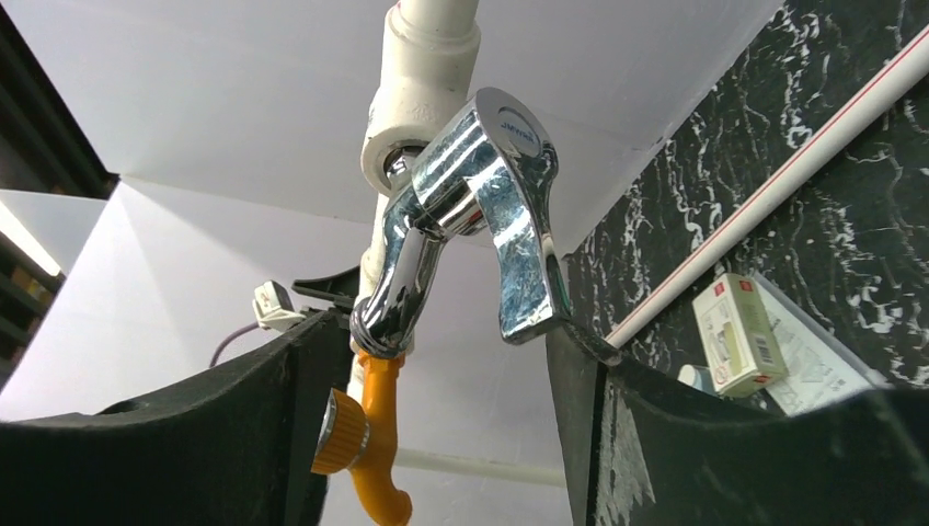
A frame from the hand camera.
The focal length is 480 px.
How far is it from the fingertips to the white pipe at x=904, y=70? about 43.8 centimeters
